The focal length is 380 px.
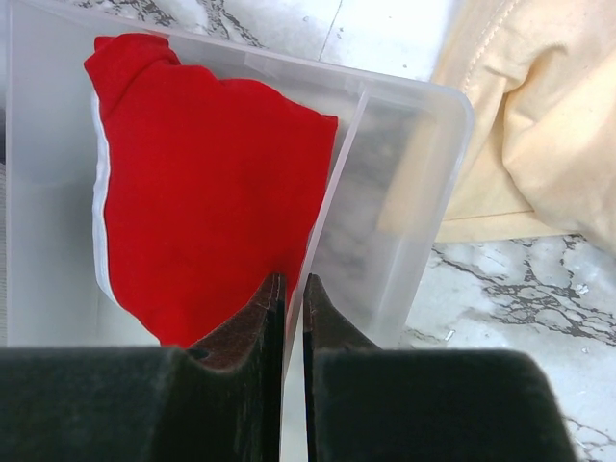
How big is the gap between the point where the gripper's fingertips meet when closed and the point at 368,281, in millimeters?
44

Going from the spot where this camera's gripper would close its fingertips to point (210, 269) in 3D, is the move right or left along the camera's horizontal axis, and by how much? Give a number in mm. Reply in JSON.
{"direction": "left", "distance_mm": 33}

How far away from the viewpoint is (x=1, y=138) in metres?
0.176

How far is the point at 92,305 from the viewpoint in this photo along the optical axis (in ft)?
0.671

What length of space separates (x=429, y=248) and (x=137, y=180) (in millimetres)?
124

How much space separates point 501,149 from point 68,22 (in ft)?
0.620

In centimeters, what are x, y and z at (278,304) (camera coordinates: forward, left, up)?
(11.4, 1.0, -2.1)

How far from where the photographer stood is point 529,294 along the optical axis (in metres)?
0.167

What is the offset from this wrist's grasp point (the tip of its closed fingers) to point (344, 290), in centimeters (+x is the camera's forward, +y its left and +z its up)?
(3.3, -2.2, -0.8)

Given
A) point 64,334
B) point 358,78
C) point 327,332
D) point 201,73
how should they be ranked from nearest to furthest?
point 327,332 → point 201,73 → point 358,78 → point 64,334

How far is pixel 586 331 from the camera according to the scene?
0.548 ft

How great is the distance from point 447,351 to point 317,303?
0.245ft

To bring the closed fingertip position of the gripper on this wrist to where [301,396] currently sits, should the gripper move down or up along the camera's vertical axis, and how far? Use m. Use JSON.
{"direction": "down", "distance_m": 0.067}

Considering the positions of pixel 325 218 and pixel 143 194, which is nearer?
pixel 143 194

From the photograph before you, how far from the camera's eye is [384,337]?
0.184 meters

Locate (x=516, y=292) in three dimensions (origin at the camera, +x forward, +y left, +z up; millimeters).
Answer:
(168, -92, -26)

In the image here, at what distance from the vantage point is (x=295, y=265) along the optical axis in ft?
0.488

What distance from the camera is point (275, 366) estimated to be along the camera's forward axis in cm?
10.5

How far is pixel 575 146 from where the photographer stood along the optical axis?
14.0cm

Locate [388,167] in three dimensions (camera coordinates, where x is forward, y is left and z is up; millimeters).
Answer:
(164, -34, 29)

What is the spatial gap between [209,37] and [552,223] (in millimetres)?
166

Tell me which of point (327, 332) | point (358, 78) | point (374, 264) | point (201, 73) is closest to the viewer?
point (327, 332)

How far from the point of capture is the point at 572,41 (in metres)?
0.129

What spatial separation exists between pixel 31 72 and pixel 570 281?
24.2cm

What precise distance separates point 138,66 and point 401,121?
0.103 m

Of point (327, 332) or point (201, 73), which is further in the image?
point (201, 73)

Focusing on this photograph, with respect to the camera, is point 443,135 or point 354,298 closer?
point 443,135
